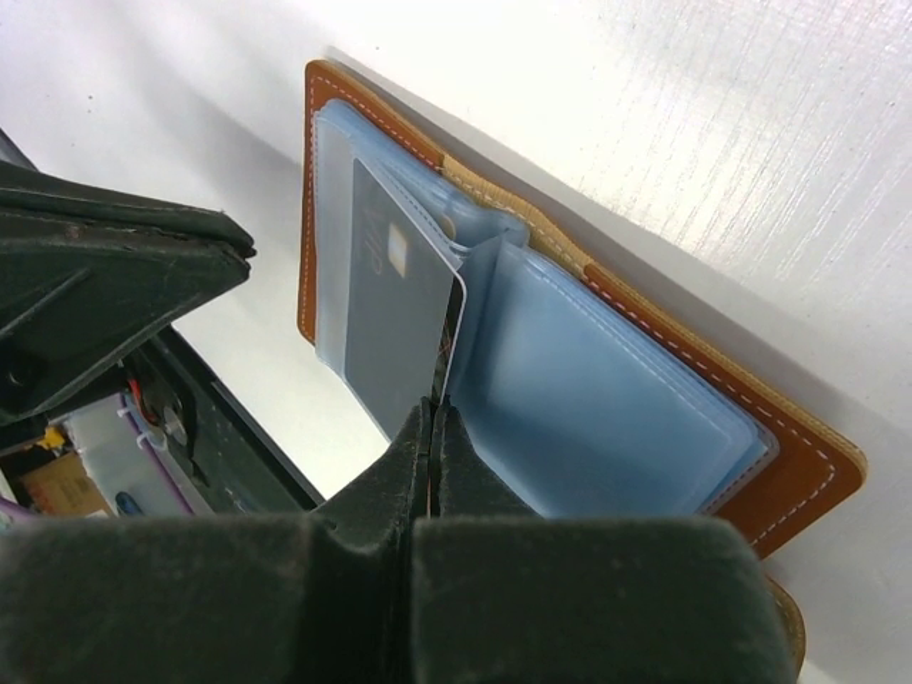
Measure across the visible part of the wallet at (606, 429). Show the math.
Actual size ≈ 15.3 cm
Opposite edges: (303, 202), (771, 552)
Size in pixels = sqrt((771 - 303)^2 + (552 - 202)^2) = 584 px
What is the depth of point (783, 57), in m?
0.085
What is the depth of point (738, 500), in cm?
10.2
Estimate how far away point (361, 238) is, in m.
0.149
